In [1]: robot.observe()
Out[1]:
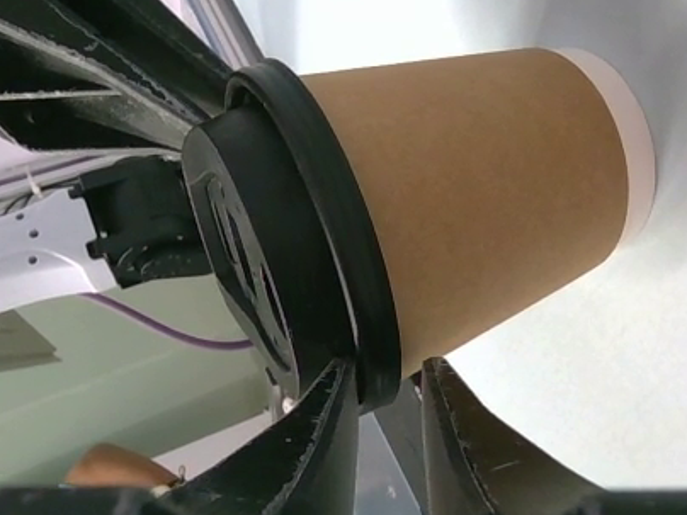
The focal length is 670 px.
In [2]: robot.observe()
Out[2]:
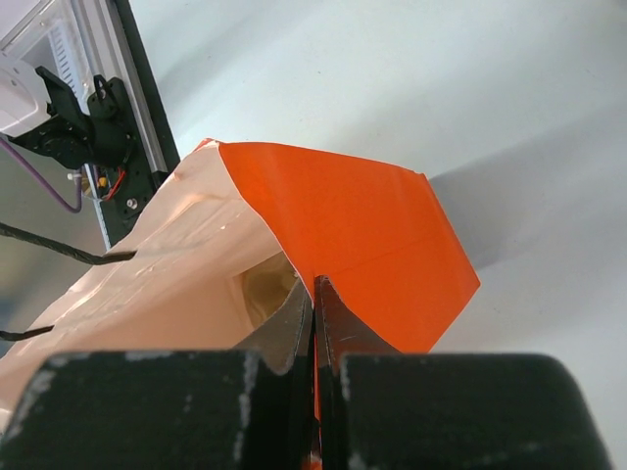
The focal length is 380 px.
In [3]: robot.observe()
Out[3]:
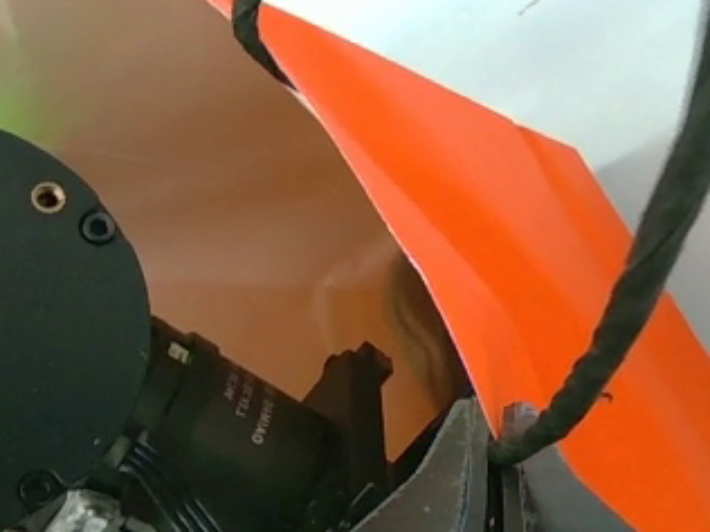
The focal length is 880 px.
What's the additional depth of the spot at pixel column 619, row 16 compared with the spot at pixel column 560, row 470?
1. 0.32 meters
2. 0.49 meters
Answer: 1
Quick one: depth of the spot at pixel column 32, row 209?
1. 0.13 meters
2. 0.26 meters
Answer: 1
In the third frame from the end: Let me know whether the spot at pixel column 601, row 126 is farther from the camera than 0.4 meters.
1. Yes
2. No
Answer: 2
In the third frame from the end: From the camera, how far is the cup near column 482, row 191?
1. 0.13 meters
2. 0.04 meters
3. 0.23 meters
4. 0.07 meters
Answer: 1
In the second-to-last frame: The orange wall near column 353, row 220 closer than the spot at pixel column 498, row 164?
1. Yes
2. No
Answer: 1
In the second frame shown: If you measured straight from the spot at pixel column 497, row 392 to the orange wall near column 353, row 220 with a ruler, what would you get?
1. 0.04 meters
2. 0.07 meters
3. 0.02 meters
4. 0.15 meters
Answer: 4
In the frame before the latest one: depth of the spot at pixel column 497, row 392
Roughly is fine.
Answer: 0.03 meters
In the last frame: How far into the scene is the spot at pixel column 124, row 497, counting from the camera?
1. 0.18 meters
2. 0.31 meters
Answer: 1
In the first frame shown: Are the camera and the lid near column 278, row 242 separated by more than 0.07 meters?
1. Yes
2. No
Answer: 1
